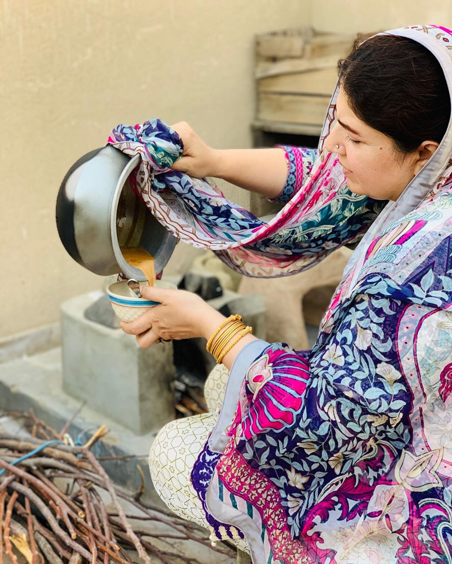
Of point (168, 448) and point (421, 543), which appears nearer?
point (421, 543)

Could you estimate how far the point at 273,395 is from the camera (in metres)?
1.39

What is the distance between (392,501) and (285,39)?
3.22m

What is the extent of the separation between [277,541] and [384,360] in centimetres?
51

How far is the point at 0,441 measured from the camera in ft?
8.18

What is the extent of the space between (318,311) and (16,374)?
70.0 inches

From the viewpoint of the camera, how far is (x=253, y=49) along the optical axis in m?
4.21

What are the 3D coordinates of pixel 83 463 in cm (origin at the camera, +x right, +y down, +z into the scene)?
(-49, 63, 242)

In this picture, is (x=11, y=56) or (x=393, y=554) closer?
(x=393, y=554)

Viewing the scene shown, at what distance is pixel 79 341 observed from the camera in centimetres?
301

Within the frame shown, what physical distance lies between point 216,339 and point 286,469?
0.32 m

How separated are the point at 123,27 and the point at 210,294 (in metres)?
1.44

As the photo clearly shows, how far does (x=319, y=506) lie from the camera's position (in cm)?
150

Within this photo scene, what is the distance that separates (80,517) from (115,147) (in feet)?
3.98

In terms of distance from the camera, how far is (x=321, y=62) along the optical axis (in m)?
3.93

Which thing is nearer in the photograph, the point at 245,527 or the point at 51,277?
the point at 245,527

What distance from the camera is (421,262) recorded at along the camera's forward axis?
1.32 metres

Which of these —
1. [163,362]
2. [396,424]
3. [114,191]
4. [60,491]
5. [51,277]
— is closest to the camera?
[396,424]

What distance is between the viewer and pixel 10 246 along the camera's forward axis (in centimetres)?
330

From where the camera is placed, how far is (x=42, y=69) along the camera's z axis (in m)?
3.15

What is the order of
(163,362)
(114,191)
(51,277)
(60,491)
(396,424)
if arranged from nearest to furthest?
(396,424) < (114,191) < (60,491) < (163,362) < (51,277)

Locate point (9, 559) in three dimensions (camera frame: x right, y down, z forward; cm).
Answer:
(-72, 92, 232)

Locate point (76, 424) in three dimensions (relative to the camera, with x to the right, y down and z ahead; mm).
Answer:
(-632, 602, 2941)
